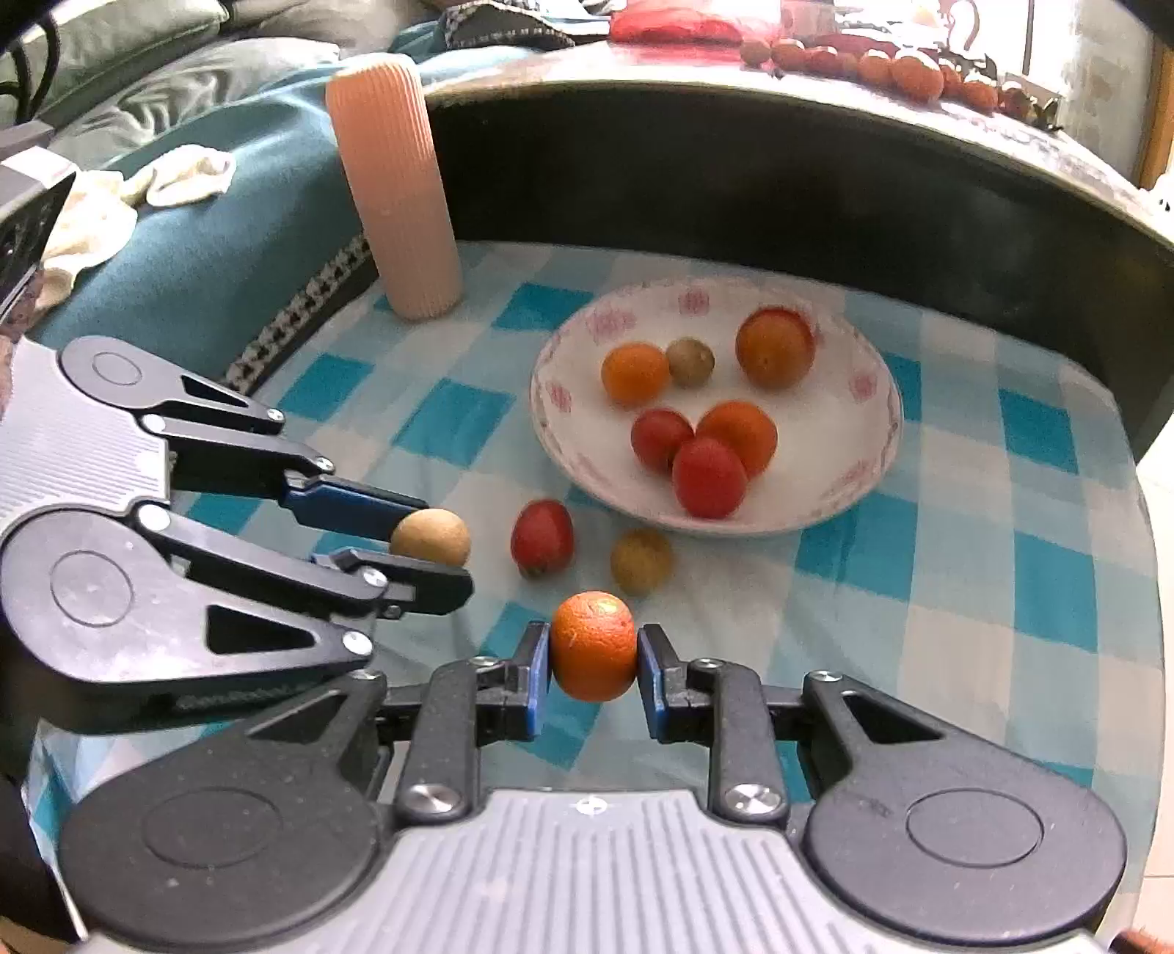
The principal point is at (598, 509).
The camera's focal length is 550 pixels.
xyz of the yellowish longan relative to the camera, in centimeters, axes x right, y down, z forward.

(2.1, 2.0, 21.5)

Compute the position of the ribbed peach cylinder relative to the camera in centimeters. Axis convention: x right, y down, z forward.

(-11.6, -19.7, 27.2)

